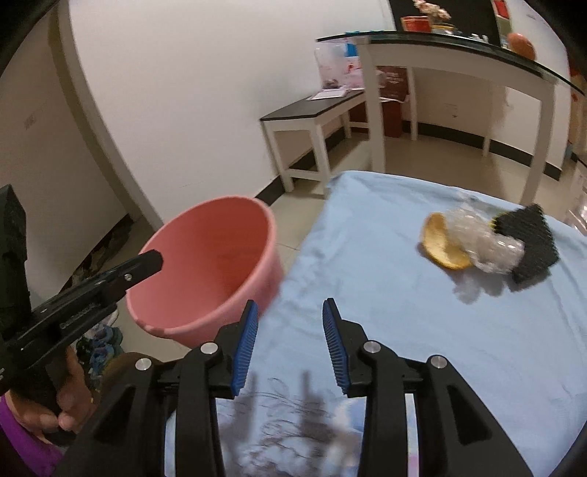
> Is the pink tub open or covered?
Open
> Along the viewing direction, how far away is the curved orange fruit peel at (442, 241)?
8.3 inches.
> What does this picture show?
A gripper with black fingers reaches over a table with a pale blue patterned cover, which has a pink tub at its left edge and a curved orange-yellow item, a crumpled whitish item and a black item near its far right.
